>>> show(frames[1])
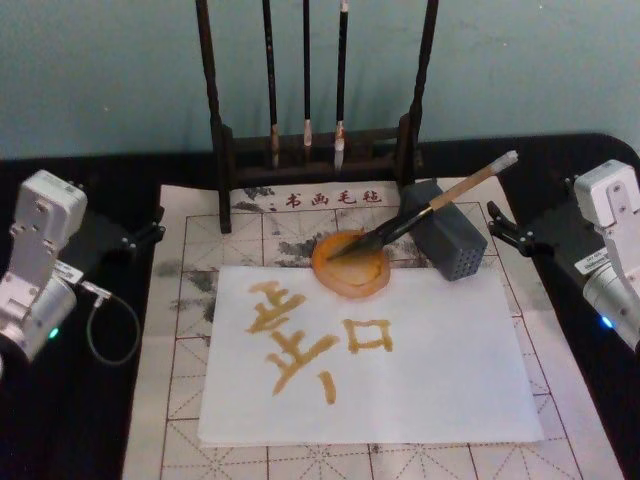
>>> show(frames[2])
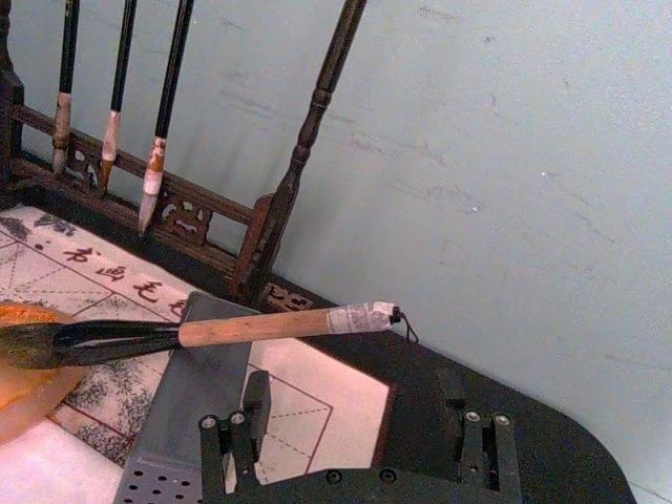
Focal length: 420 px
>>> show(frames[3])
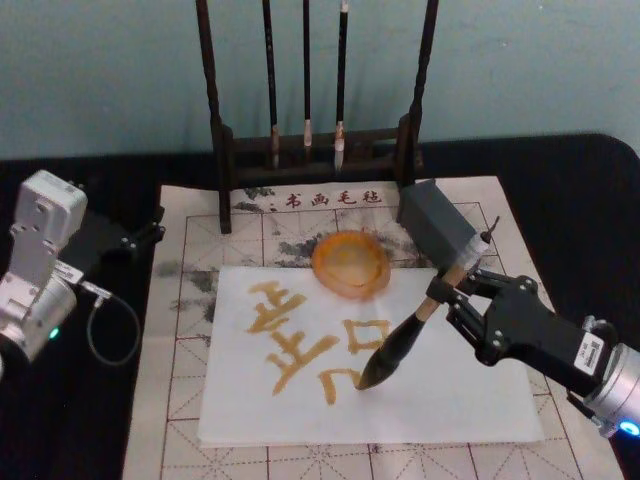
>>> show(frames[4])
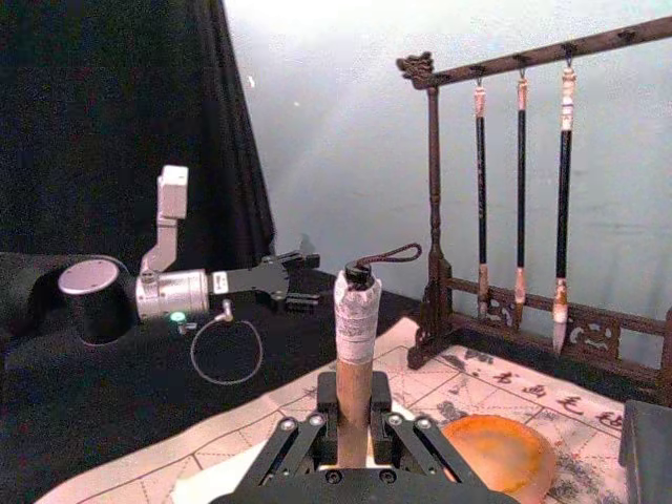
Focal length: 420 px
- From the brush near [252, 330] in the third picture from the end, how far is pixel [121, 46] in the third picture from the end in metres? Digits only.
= 0.222
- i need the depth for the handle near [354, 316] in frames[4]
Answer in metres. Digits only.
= 0.119
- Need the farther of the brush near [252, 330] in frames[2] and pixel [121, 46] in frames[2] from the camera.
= pixel [121, 46] in frames[2]
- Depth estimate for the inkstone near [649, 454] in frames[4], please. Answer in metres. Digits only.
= 0.272
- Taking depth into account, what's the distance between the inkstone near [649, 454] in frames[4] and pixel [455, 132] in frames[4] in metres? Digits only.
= 0.449
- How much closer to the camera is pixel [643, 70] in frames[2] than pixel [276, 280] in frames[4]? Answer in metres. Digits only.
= 0.191
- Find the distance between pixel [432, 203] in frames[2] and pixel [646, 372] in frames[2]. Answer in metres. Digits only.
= 0.262
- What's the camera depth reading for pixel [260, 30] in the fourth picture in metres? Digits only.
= 0.926
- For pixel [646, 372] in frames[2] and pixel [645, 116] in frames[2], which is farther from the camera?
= pixel [646, 372] in frames[2]
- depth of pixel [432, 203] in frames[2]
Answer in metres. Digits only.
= 0.395
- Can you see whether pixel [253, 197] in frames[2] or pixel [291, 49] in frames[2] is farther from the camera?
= pixel [253, 197] in frames[2]
